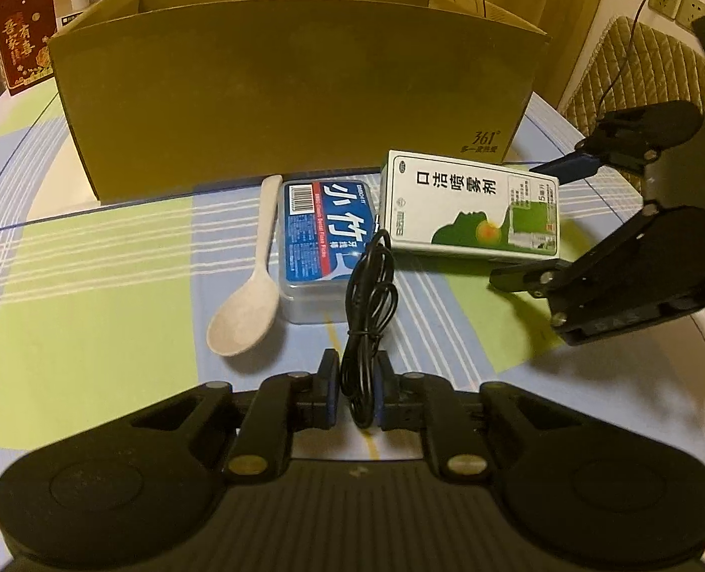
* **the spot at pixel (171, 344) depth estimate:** 17.4 cm
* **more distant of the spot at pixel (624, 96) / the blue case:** the spot at pixel (624, 96)
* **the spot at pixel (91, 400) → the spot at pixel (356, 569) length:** 17.0 cm
